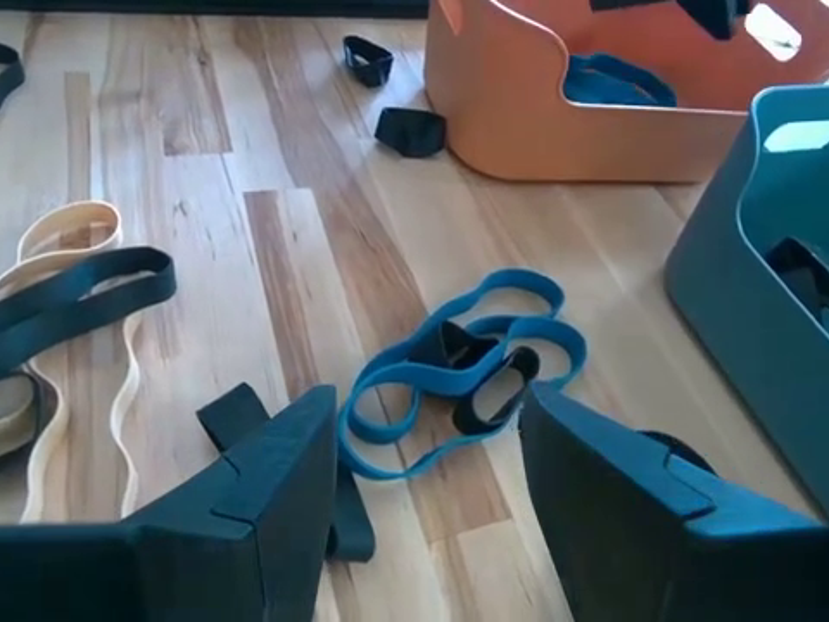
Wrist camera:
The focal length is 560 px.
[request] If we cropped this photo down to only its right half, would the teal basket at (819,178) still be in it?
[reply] yes
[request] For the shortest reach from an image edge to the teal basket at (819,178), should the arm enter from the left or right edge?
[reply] right
